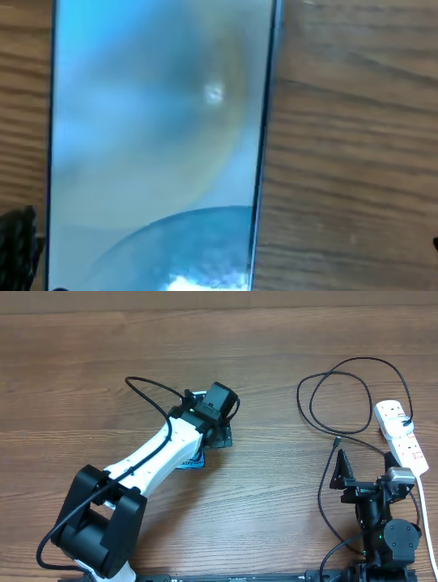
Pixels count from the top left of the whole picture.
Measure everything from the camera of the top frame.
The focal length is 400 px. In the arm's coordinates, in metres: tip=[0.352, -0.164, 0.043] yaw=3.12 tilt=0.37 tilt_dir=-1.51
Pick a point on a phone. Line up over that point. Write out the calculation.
Phone: pixel (161, 92)
Spot straight below the gripper: (230, 181)
Offset right in the image ≈ -0.024 m
Offset up in the image ≈ 0.029 m
Image right, in the arm's axes = (cos(yaw), sin(yaw)) = (cos(3.12), sin(3.12)) = (-1.000, 0.022)
Image up, in the arm's axes = (-sin(yaw), cos(yaw)) = (-0.022, -1.000)
Move = offset right × image right + offset up × image up = -0.024 × (-1.000, 0.022) + 0.029 × (-0.022, -1.000) = (0.023, -0.030) m
New position = tip + move = (0.352, -0.164) + (0.023, -0.030) = (0.375, -0.194) m
Length of the move = √(0.023² + (-0.030)²) = 0.038 m
Lined up to begin with (within 0.02 m)? 0.038 ≥ 0.02, so no
